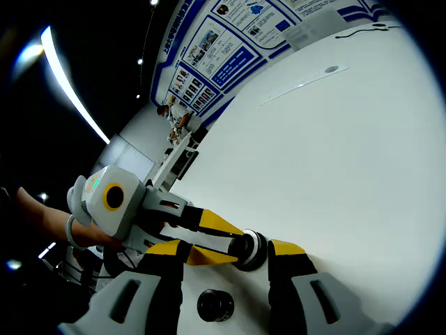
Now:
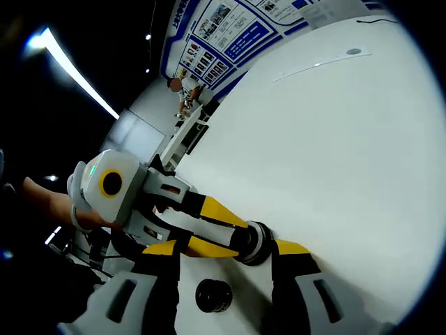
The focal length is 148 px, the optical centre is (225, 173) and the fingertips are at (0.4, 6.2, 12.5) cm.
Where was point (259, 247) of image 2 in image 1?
[256, 252]
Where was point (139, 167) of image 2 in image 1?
[138, 184]
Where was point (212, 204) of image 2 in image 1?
[209, 216]
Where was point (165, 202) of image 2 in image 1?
[164, 217]
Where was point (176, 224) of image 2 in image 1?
[176, 237]
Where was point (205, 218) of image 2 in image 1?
[203, 229]
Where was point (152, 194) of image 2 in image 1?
[151, 209]
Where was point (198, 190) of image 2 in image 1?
[195, 205]
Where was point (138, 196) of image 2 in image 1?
[137, 212]
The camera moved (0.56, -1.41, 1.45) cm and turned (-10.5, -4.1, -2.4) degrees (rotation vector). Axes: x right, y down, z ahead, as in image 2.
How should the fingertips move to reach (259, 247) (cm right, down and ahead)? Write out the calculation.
Match in image 1: (256, 252)
Lens distortion: large, but it has little effect on this depth
Corrected for the turn = (256, 252) rotated by (10.5, 4.1, 2.4) degrees = (262, 222)
Disparity in y = 222 - 247 = -25 px
Pixels from centre = 222 - 173 = 49 px
Depth = (focal length * move down - pixels from centre * move ahead) / disparity = (148 * (-1.41) - 49 * 1.45) / (-25) = (-208.68 - 71.05) / (-25) = -279.73 / (-25) = 11.2 cm
Right of the camera ~ 2.9 cm
Down from the camera ~ 6.4 cm
Offset = (right, down, depth) - fingertips = (2.9, 6.4, 11.2) - (0.4, 6.2, 12.5) = (2.5, 0.2, -1.3) cm
Between the fingers? maybe
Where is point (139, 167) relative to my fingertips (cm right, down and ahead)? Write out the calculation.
Match in image 1: (138, 184)
Lens distortion: too large to triangulate
Depth by eye ~ 13.3 cm
Right of the camera ~ -8.9 cm
Down from the camera ~ -0.5 cm
Offset = (right, down, depth) - fingertips = (-8.9, -0.5, 13.3) - (0.4, 6.2, 12.5) = (-9.3, -6.7, 0.8) cm
Between the fingers? no
